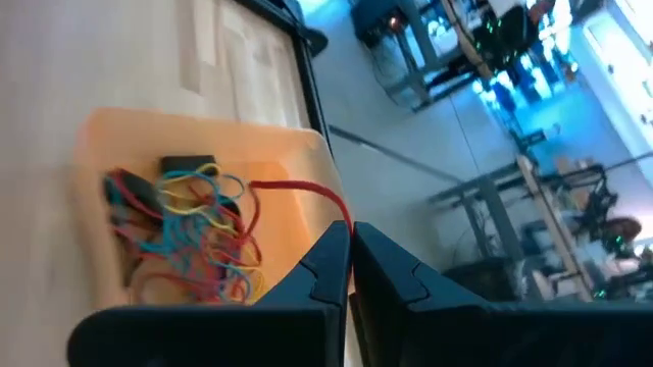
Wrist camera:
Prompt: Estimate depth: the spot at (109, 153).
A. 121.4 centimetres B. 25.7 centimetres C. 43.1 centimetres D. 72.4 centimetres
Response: B

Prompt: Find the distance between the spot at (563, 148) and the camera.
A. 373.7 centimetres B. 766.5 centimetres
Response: A

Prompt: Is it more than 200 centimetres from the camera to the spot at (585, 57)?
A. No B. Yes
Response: B

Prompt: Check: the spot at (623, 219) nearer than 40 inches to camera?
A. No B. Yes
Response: A

